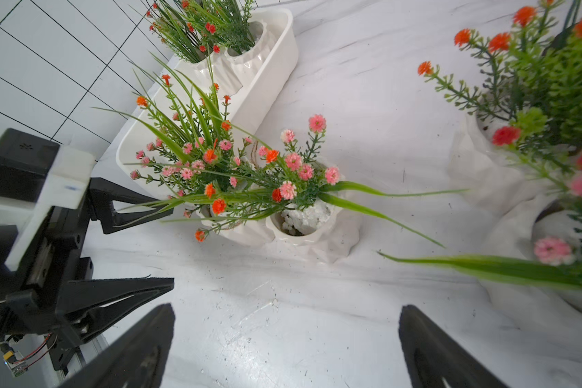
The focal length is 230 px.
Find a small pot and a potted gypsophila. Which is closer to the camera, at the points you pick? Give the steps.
Small pot: at (247, 62), depth ~ 37.1 cm
Potted gypsophila: at (556, 76), depth ~ 11.3 cm
Depths: 11.3 < 37.1
Answer: potted gypsophila
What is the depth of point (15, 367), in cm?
36.7
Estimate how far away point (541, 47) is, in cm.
12.1
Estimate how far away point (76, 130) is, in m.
0.603
